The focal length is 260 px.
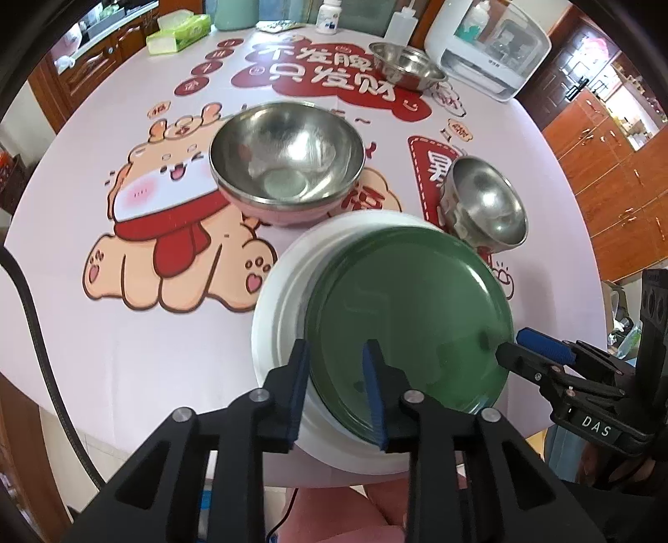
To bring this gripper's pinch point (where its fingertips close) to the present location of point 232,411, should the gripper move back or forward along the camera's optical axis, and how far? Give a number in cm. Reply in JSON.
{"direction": "back", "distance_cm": 6.2}

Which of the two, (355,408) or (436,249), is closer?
(355,408)

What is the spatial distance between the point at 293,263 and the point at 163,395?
15.6 centimetres

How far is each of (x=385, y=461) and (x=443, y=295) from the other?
0.140 m

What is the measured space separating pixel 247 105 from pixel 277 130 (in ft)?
0.446

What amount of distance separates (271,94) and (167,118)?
0.148 meters

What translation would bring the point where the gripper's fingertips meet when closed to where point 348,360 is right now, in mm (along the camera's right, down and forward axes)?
(11, 18, 38)

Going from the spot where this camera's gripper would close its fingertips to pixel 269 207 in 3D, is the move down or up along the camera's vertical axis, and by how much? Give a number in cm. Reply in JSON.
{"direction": "up", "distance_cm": 8.3}

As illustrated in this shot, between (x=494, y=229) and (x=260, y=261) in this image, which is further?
(x=494, y=229)

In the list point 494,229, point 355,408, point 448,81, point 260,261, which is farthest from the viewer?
point 448,81

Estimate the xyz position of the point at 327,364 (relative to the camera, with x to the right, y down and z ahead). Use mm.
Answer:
(-3, 54, 167)

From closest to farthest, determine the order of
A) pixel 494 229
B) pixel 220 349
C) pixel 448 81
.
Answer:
pixel 220 349, pixel 494 229, pixel 448 81

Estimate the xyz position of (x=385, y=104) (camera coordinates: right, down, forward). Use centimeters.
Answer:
(8.1, -27.0, 31.4)

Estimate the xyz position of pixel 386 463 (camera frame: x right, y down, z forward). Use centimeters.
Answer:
(4.3, 14.2, 16.3)

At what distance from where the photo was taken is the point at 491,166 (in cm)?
23.3

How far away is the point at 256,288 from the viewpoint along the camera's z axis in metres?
0.203

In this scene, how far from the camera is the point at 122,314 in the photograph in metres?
0.171

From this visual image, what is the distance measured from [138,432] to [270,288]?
0.178 meters

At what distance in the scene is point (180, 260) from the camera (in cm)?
19.6

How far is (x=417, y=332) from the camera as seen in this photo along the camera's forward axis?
181 millimetres

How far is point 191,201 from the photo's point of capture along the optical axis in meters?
0.213

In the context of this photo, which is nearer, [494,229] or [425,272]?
[425,272]

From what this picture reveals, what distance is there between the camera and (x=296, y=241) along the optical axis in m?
0.204

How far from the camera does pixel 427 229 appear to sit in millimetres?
196

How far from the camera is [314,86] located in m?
0.298

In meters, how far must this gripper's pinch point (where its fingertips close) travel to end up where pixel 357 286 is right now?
0.065

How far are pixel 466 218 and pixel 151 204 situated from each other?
11.99 inches
